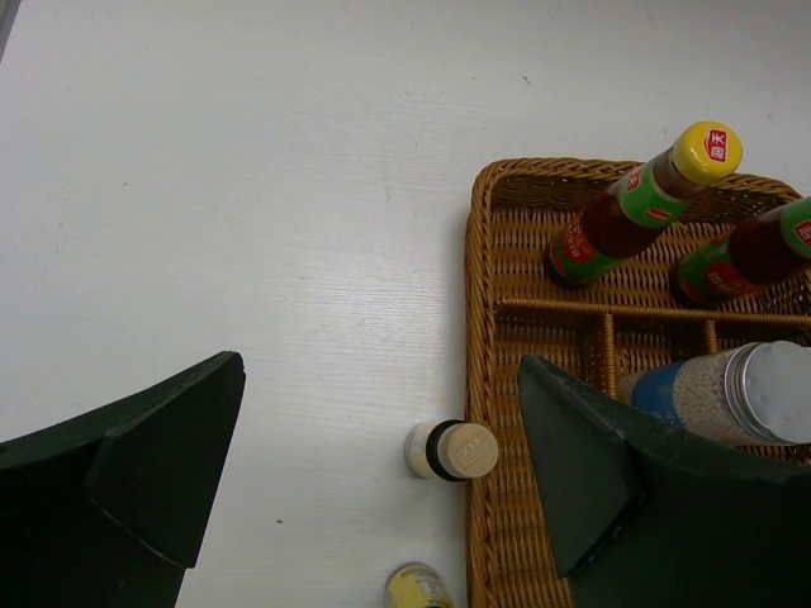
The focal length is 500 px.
What's the fingertip-to-target distance if the target is the wicker tray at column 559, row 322?
Answer:
My estimate: 11.8 in.
Sideways, where's the bottle at column 624, row 221 compared to the fingertips?
Answer:
Best guess: 6.0 in right.
